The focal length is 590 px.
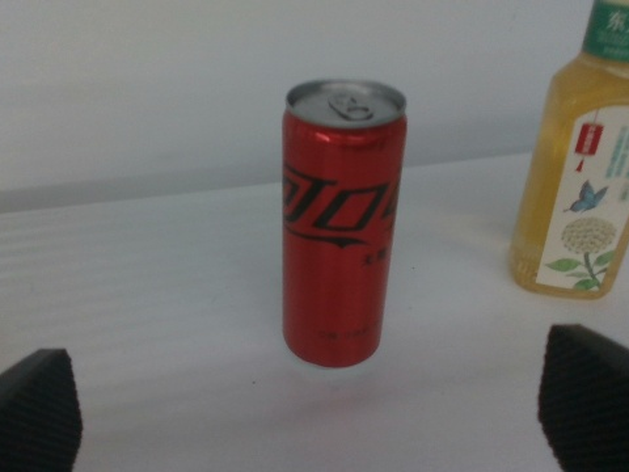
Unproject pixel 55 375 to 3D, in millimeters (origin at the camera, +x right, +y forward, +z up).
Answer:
(-44, 100, -24)

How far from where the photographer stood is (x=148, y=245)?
43.0cm

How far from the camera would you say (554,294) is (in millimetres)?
378

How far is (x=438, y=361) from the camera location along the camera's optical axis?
0.341 metres

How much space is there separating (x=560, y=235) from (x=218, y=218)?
0.798ft

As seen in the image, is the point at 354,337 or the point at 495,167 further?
the point at 495,167

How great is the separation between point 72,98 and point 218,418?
310 millimetres

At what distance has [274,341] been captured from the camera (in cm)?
35.0

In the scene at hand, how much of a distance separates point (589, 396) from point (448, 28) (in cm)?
48.0

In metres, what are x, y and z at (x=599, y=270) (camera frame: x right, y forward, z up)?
(0.169, 0.361, -0.021)

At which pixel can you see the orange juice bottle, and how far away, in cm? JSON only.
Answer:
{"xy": [594, 156], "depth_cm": 32.5}

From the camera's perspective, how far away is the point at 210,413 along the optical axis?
1.007 ft

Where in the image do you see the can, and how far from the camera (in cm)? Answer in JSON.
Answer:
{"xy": [341, 223], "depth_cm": 27.1}

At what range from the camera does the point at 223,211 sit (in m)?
0.468

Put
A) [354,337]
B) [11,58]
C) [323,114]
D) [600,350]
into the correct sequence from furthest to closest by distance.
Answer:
1. [11,58]
2. [354,337]
3. [323,114]
4. [600,350]

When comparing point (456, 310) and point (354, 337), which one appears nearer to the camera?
point (354, 337)

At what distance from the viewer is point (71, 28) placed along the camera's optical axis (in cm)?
45.1

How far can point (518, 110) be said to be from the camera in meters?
0.579

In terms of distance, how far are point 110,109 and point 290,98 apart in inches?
10.94
